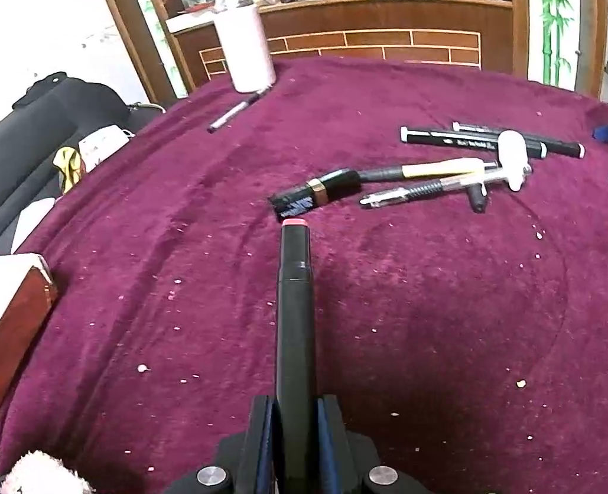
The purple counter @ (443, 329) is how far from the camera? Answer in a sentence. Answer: The depth is 7.4 inches.
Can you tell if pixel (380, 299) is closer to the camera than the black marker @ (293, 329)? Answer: No.
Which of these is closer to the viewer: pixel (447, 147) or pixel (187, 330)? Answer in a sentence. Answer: Pixel (187, 330) is nearer.
